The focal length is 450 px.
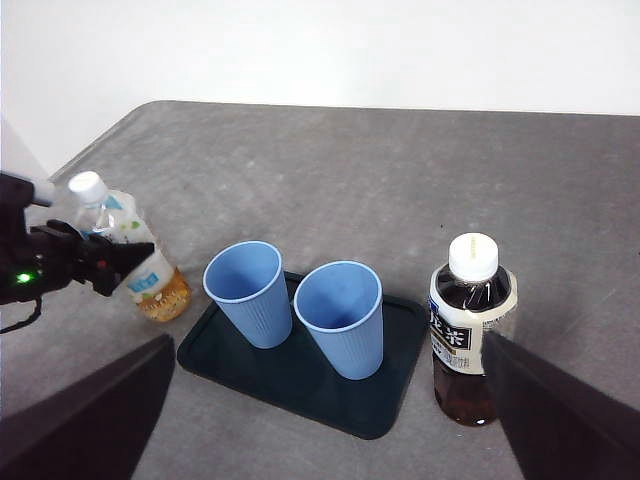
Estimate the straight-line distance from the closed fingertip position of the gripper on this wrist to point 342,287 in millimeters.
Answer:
337

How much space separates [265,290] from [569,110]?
22.53 inches

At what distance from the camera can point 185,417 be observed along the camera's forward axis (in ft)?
1.563

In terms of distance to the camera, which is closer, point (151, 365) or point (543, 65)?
point (151, 365)

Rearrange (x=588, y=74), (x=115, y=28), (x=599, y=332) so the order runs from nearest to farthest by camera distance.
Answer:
(x=599, y=332), (x=588, y=74), (x=115, y=28)

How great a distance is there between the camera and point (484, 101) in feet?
2.468

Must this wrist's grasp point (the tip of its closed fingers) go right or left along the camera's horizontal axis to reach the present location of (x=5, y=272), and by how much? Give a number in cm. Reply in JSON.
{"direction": "left", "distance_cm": 26.9}

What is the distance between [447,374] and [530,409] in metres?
0.287

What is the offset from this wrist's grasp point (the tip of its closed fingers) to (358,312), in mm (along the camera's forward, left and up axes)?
(345, -31, -47)

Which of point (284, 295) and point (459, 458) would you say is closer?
point (459, 458)

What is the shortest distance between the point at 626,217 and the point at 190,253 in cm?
57.3

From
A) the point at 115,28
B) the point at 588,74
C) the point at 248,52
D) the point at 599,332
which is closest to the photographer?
the point at 599,332

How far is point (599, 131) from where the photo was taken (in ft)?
2.181

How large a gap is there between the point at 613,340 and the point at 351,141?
0.491m

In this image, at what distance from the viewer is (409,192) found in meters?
0.658

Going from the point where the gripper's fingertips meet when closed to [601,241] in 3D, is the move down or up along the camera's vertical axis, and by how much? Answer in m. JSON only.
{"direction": "up", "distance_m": 0.026}

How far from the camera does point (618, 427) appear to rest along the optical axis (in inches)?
2.95

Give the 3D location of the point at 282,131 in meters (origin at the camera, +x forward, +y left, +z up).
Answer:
(0.844, 0.085, 0.201)

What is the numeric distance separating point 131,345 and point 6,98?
110.4 centimetres

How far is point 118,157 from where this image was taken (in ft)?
2.957

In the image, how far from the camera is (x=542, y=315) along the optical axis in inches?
18.87

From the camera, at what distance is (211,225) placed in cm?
69.3

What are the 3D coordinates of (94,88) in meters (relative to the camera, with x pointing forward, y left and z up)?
(1.096, 0.564, 0.363)

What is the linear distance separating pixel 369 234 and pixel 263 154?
0.294 m

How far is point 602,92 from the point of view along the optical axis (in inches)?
26.46

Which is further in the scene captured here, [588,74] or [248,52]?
[248,52]

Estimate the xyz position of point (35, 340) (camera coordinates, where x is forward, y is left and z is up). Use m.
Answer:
(0.595, 0.384, -0.134)
